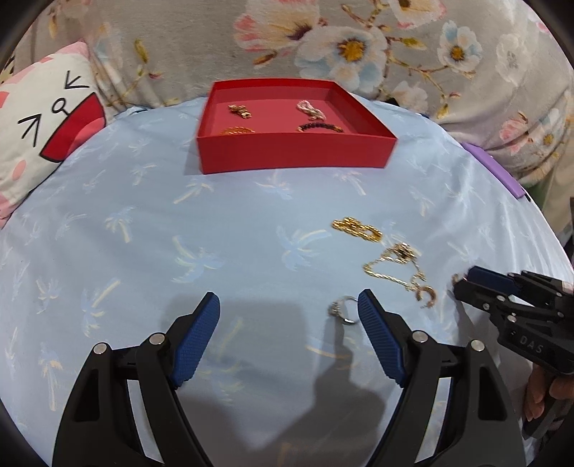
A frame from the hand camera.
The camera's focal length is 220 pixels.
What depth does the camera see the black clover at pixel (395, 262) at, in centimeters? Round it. Roughly 17 cm from the viewpoint.
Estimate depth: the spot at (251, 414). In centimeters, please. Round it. Estimated at 9 cm.
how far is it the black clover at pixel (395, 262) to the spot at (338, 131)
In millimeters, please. About 242 mm apart.
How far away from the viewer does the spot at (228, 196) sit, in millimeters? About 209 mm.
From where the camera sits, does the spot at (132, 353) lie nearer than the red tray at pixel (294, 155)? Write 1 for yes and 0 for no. 1
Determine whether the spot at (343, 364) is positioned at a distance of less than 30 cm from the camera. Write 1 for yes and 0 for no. 1
